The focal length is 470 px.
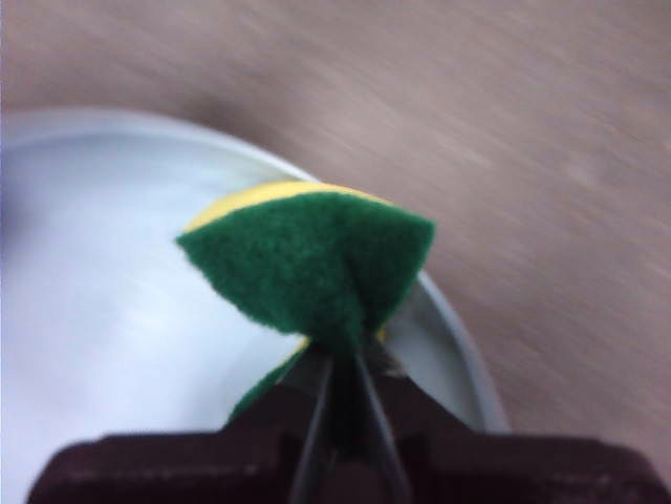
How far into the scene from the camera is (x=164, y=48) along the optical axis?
0.343 metres

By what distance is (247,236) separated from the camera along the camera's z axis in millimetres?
116

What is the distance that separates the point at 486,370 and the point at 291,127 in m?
0.205

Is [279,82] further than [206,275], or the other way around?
[279,82]

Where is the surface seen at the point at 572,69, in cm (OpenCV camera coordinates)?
(18.0, -14.2, 37.4)

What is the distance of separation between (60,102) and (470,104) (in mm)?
287

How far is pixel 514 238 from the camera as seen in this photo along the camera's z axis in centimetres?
31.7

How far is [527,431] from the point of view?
0.274 meters

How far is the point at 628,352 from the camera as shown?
297mm

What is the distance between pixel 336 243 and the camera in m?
0.118

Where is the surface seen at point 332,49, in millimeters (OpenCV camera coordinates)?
(-8, -152, 358)

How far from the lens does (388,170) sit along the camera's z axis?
32.7cm

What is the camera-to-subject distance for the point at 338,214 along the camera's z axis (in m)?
0.120

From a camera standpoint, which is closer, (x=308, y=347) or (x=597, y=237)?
(x=308, y=347)

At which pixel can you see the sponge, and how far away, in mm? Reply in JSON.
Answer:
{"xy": [309, 268], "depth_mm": 113}

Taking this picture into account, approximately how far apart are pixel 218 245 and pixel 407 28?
0.319 m

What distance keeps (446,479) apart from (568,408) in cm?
26.6

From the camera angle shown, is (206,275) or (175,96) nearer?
(206,275)

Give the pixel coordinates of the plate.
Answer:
(106, 316)
